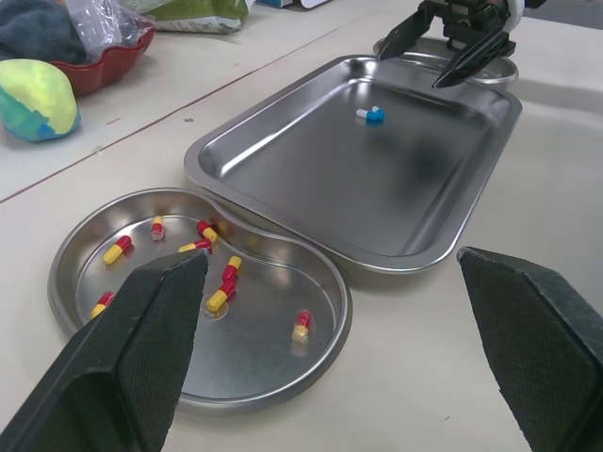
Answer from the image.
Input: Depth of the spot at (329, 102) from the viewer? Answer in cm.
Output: 40.4
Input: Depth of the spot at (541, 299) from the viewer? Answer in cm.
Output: 6.8
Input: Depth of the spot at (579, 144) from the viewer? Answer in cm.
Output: 35.1
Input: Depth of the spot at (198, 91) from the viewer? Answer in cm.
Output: 40.8
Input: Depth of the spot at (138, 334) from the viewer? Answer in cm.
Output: 6.2
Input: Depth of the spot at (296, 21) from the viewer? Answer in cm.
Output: 60.7
